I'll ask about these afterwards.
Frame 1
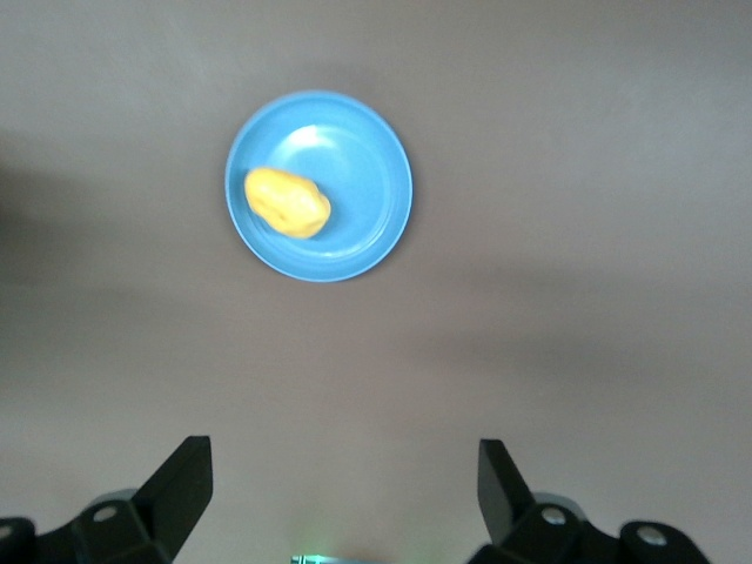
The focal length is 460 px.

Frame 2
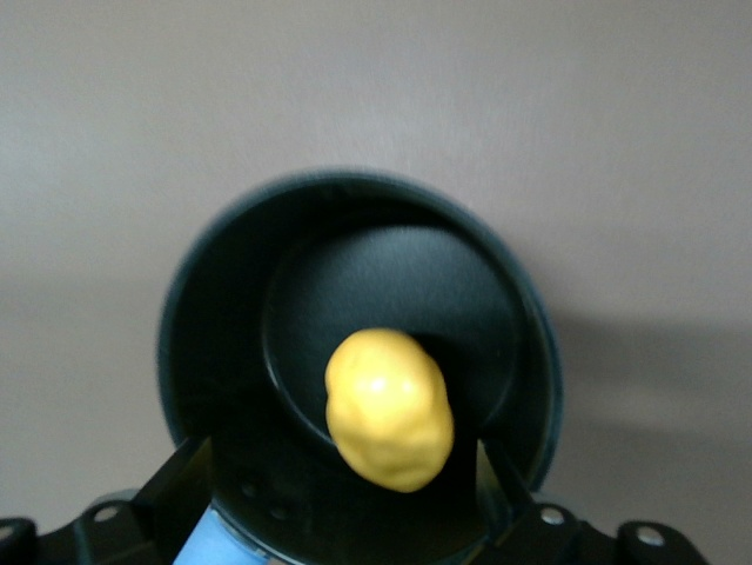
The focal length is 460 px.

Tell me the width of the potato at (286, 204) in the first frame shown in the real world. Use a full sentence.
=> Side to side, the width of the potato at (286, 204) in the first frame shown is about 2.4 inches.
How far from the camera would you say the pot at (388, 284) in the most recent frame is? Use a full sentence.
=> The depth of the pot at (388, 284) in the most recent frame is 9.9 inches.
